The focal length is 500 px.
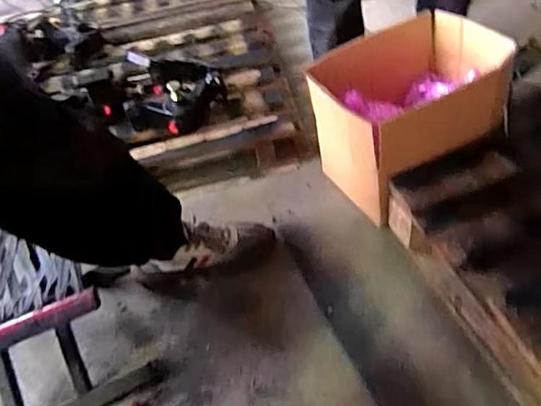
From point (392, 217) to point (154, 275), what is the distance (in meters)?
0.43

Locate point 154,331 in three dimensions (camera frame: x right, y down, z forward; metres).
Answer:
(-0.187, 0.205, 0.878)

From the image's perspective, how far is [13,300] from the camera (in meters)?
0.72

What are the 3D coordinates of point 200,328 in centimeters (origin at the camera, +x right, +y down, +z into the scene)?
(-11.1, 20.0, 86.7)

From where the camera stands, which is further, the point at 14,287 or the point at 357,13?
the point at 357,13

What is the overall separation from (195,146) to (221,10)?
54.4cm

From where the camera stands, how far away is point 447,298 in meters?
0.80

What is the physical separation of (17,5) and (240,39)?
1.13m

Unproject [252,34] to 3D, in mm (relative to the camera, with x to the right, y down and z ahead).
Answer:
(-50, -464, 1348)

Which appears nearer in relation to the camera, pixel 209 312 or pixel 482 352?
pixel 482 352

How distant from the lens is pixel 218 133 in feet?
3.46

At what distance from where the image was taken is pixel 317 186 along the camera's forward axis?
1027 millimetres

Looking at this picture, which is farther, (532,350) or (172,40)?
(172,40)

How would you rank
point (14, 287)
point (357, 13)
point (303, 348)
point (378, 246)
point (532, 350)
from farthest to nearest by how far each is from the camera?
point (357, 13) → point (378, 246) → point (303, 348) → point (14, 287) → point (532, 350)

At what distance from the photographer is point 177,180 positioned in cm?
110.0

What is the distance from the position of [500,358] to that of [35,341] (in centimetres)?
75.6

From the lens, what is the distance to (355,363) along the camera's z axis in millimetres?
773

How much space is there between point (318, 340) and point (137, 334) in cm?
29.9

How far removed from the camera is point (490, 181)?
813mm

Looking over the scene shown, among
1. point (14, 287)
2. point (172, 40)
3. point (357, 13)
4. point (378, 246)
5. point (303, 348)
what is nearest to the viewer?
point (14, 287)

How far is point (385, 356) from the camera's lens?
2.532 feet

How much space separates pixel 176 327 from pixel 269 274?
172mm

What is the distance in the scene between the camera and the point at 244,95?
3.747ft
